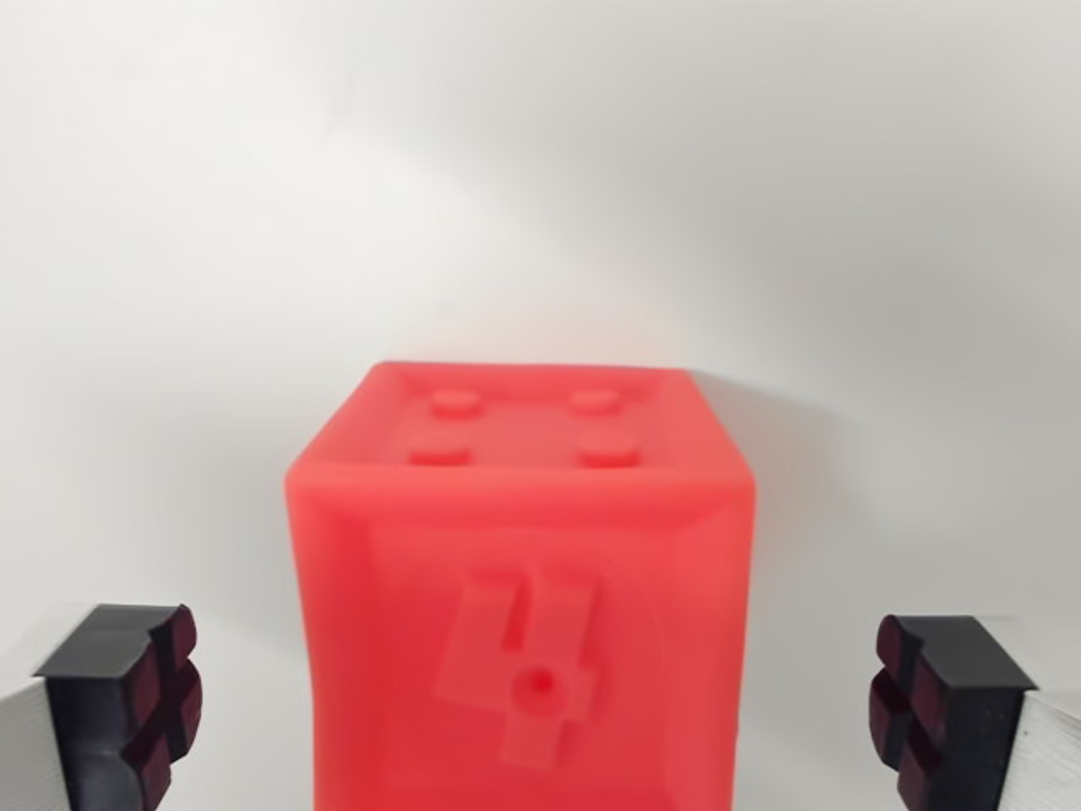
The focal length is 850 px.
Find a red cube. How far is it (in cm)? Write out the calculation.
Location: (524, 536)
Edge pixels: (301, 587), (747, 587)
Size in pixels = 747 - 301 = 446 px
Real size ≈ 5.3 cm
Depth = focal length * real size / size in pixels = 850 * 5.3 / 446 = 10.1 cm
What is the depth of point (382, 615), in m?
0.103
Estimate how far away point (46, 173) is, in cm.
13.8
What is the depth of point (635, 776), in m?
0.110
